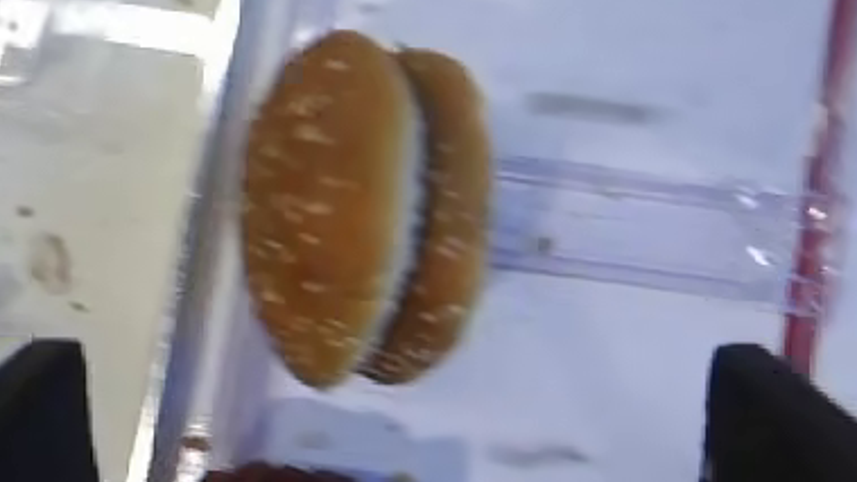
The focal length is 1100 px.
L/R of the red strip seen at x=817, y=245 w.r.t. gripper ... right
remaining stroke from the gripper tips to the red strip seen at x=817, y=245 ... 0.209 meters
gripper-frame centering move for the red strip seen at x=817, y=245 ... 0.132 meters to the right, 0.089 meters down
